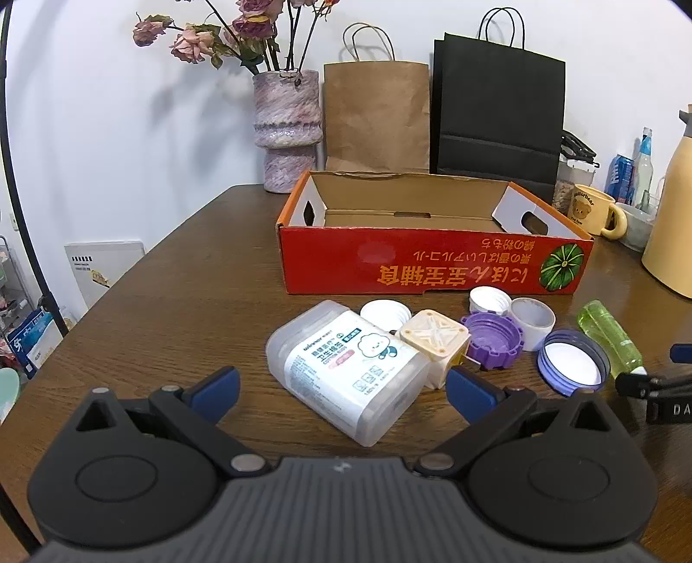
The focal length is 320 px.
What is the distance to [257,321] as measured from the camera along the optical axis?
277 millimetres

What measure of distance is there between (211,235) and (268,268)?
0.487 ft

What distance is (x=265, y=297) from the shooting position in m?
0.31

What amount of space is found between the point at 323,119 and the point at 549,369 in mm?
607

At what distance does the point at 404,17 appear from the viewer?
47.9 cm

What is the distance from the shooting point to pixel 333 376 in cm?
17.0

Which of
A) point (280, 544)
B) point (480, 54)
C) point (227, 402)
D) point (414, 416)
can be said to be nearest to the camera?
point (280, 544)

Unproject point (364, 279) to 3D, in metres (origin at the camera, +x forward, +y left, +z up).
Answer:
(0.298, -0.020, 0.009)

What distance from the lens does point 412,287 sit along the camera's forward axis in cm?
30.4

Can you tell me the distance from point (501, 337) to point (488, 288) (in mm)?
69

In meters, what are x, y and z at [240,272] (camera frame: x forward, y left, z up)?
(0.350, 0.115, 0.019)

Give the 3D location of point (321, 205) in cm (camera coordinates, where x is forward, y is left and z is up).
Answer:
(47.7, 3.2, 12.6)

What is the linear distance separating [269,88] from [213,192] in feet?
1.10

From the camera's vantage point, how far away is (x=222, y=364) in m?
0.23

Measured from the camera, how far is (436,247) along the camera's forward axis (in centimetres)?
27.8

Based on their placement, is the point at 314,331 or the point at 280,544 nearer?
the point at 280,544

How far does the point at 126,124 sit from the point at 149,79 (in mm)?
142

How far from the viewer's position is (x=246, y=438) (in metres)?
0.18

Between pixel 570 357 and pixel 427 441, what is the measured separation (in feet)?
0.51

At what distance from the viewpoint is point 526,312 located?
25.6 cm

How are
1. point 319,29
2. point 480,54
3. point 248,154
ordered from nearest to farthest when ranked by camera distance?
point 480,54 → point 319,29 → point 248,154

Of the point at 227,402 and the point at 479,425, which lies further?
the point at 227,402

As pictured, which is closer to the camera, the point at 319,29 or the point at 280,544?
the point at 280,544
